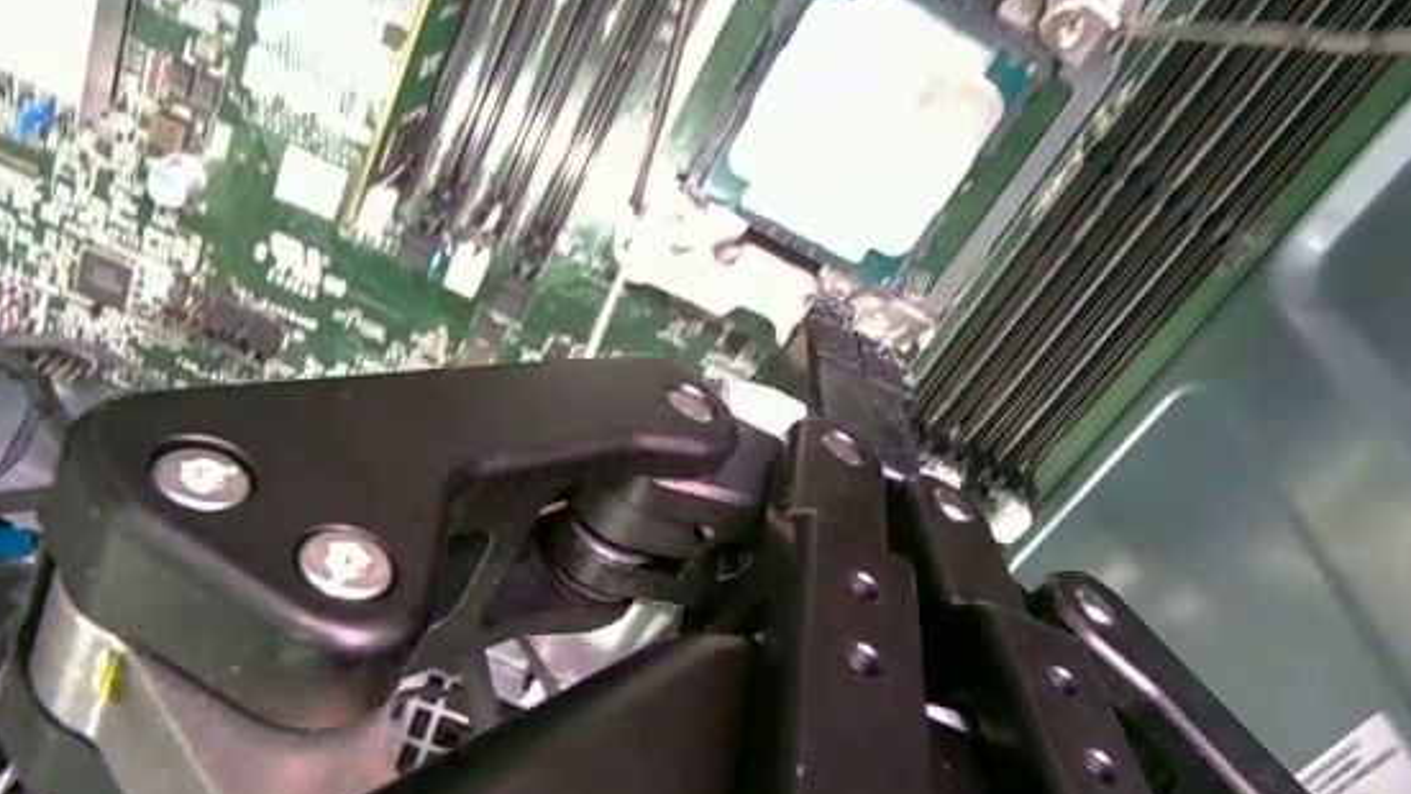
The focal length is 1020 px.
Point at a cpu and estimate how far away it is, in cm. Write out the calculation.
Pixel: (882, 116)
Edge pixels: (809, 239), (932, 14)
Apparent span = √((932 - 809)² + (239 - 14)²) = 256 px
Real span ≈ 4.8 cm
Distance from the camera = focal length × real span / apparent span = 1020 × 4.8 / 256 = 19.1 cm
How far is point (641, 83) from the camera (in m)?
0.199
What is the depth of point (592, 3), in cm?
19.0
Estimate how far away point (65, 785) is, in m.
0.079
